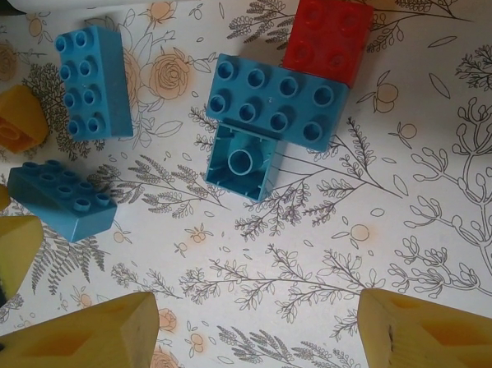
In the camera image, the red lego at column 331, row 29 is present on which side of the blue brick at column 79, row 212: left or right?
right
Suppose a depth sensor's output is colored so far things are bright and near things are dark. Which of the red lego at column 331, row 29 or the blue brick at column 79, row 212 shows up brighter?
the blue brick
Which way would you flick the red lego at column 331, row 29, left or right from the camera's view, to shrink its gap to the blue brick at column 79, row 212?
left
